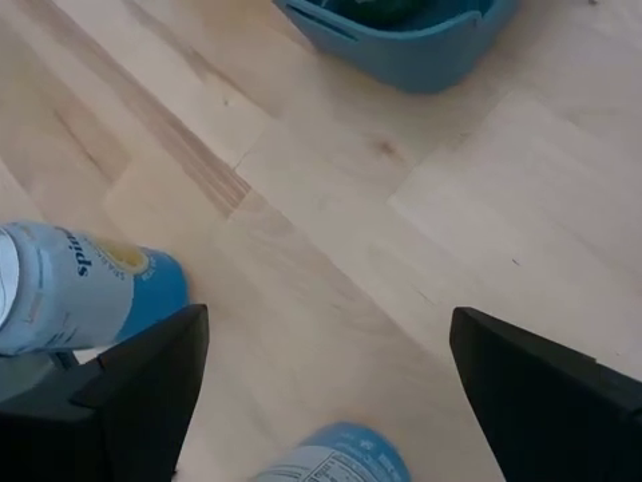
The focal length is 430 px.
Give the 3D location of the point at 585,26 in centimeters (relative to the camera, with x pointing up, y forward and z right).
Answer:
(11.6, 24.2, 14.2)

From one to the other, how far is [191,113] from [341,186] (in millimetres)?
133

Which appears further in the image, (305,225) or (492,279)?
(305,225)

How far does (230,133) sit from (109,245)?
0.388ft

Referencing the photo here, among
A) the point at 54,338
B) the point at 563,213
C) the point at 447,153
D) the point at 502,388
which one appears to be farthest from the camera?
the point at 447,153

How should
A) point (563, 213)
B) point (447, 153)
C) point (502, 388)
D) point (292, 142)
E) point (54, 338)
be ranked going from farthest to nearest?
1. point (292, 142)
2. point (447, 153)
3. point (563, 213)
4. point (54, 338)
5. point (502, 388)

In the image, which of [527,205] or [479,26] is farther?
[527,205]

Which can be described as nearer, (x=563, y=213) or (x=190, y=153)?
(x=563, y=213)

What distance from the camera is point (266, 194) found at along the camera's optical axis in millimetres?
285

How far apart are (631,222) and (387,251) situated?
0.390ft

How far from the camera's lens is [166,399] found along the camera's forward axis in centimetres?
7.6

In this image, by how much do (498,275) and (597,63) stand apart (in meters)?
0.123

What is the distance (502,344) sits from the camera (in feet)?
0.285

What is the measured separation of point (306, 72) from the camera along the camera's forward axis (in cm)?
29.1

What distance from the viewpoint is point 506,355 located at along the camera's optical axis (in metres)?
0.085

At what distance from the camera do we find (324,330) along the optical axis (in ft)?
0.845

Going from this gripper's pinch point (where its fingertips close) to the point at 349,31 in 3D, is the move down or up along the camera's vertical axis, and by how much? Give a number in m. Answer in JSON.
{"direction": "up", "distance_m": 0.117}

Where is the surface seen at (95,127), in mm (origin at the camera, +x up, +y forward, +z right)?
(94, 346, -188)

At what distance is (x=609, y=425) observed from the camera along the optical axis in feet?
0.207

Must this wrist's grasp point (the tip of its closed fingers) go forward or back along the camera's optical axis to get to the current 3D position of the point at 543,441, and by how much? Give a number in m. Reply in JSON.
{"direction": "back", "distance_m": 0.034}

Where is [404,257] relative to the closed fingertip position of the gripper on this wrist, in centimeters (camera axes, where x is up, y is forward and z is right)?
(0.9, 14.1, 4.4)

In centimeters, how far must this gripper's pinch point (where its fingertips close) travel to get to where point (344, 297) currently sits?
14.9

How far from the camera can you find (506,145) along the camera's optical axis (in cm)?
24.4

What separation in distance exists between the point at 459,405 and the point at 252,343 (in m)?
0.124

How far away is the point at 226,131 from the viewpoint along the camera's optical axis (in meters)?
0.304

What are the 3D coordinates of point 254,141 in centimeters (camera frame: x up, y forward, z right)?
(6.8, 29.5, -4.6)

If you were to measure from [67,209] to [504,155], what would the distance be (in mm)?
324
